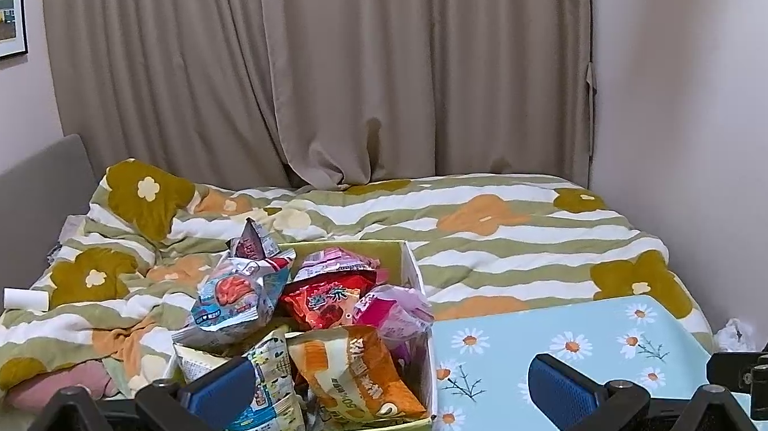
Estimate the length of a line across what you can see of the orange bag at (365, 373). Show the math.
Real size: about 7.3 cm
Edges: (317, 401), (392, 359)
Size in the image = sqrt((392 - 317)^2 + (401 - 359)^2) = 86 px
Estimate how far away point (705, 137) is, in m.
0.921
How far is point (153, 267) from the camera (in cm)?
113.5
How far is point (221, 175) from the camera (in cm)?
158.8
